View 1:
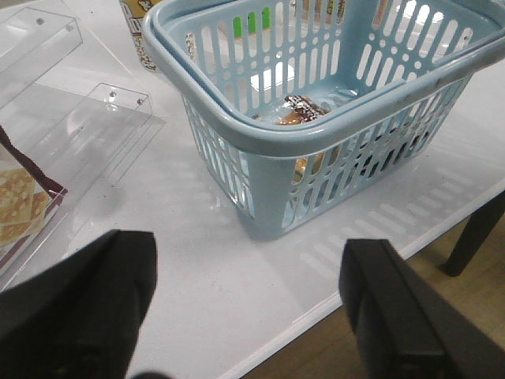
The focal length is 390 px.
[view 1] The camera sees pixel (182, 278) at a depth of 38.3 cm.
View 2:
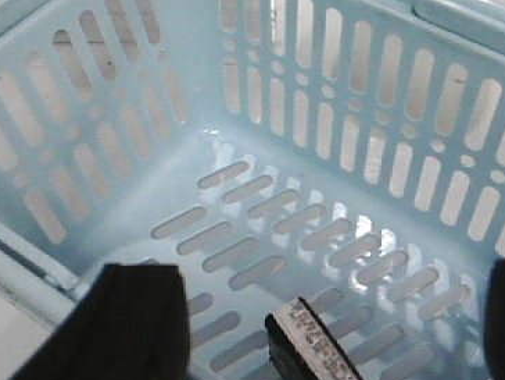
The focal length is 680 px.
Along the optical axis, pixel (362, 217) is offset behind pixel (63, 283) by 20.3 cm.
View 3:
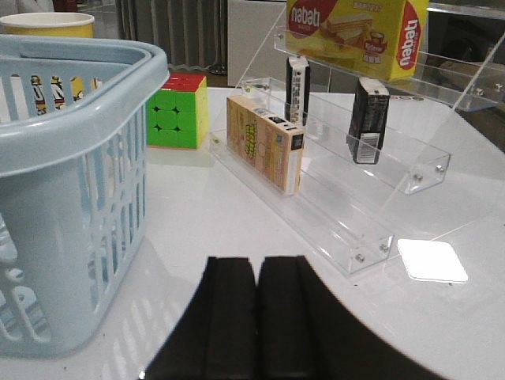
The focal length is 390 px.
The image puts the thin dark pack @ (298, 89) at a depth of 46.2 cm.
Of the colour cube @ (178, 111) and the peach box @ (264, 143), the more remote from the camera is the colour cube.
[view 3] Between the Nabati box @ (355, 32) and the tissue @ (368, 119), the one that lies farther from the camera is the Nabati box.
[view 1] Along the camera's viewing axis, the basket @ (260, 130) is 25.6 cm out.
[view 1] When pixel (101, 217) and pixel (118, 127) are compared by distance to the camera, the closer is pixel (101, 217).
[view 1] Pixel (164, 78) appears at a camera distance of 60.1 cm.
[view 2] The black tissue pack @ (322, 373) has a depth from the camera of 35.1 cm.
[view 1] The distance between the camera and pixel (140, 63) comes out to 62.7 cm.
